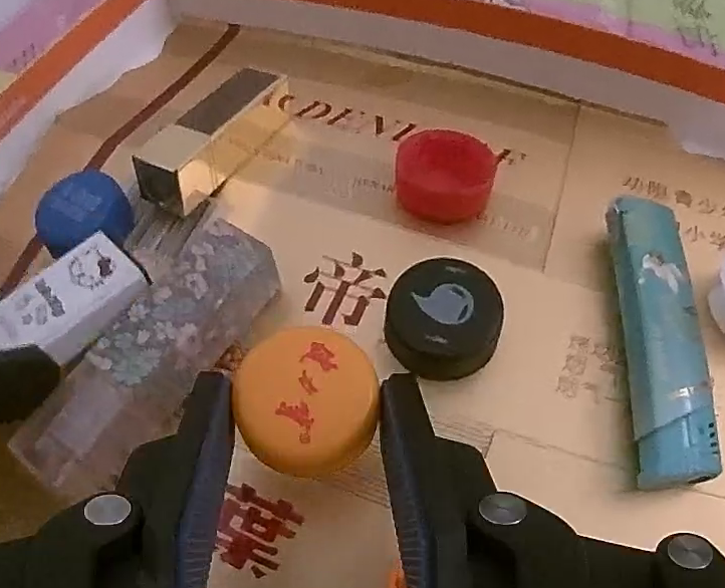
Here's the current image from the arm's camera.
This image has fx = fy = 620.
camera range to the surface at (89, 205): 16.9 cm
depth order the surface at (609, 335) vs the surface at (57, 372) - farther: The surface at (609, 335)
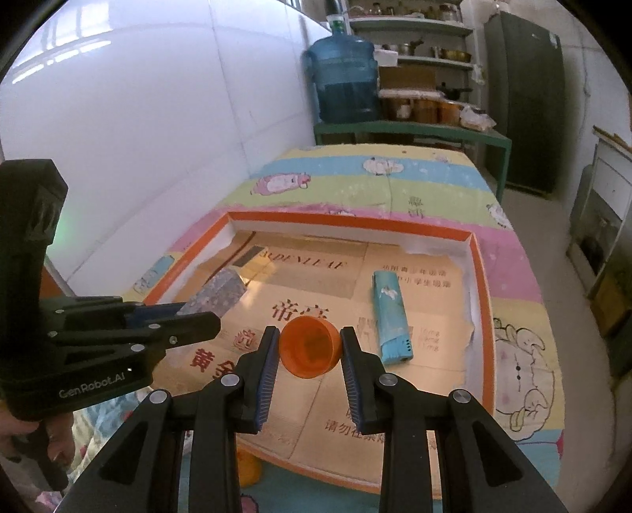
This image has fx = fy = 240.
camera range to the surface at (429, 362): 15.3 cm
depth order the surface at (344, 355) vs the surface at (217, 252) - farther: The surface at (217, 252)
